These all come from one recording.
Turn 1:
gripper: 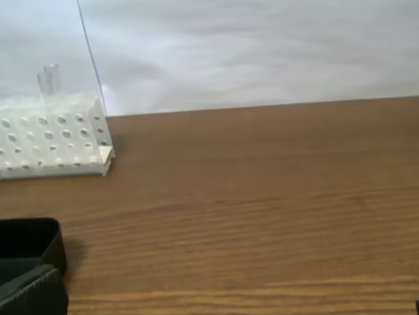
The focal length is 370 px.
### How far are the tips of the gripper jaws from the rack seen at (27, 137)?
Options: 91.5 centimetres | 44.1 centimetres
44.1 centimetres

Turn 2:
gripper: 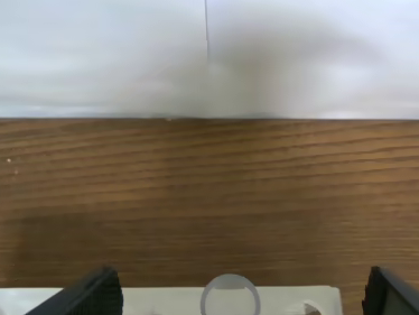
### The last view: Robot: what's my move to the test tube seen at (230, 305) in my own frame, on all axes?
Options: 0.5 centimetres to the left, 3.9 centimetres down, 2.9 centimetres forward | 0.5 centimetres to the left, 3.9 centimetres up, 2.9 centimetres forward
0.5 centimetres to the left, 3.9 centimetres down, 2.9 centimetres forward

